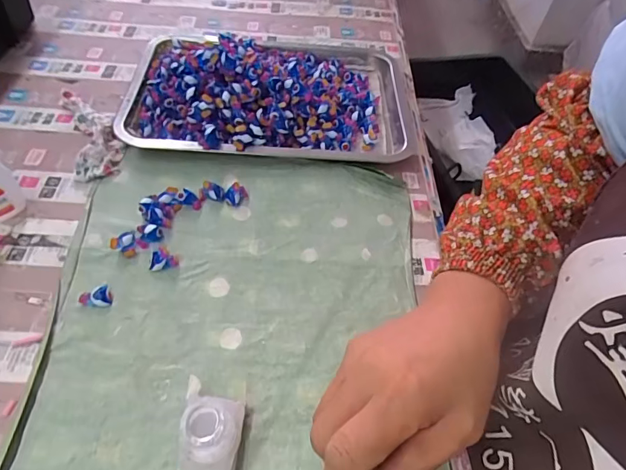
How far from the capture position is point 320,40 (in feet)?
1.973

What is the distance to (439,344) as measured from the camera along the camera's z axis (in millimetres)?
249

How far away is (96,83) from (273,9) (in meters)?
0.285

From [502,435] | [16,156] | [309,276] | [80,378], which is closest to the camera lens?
[502,435]

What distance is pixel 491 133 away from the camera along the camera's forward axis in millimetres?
901

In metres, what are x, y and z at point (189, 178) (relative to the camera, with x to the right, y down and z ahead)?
(-0.124, -0.057, 0.440)

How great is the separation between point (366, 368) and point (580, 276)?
12.1 cm

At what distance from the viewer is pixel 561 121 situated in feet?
1.119

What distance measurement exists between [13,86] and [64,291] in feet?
0.954

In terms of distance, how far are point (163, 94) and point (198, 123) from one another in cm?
6.2

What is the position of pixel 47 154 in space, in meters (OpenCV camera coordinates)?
(-0.264, -0.080, 0.435)

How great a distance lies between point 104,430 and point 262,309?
0.136 metres

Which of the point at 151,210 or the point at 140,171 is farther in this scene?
the point at 140,171

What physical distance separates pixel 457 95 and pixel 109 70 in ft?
2.355

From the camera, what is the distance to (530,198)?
305 millimetres

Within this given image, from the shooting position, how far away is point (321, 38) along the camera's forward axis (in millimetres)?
604

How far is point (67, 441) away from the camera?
0.928ft

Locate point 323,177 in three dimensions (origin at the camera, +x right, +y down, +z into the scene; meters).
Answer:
(0.010, -0.058, 0.442)

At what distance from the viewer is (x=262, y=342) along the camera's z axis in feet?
1.103

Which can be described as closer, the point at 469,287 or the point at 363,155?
the point at 469,287

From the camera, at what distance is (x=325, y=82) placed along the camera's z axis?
507 millimetres

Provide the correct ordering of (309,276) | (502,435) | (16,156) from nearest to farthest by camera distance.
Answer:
(502,435)
(309,276)
(16,156)
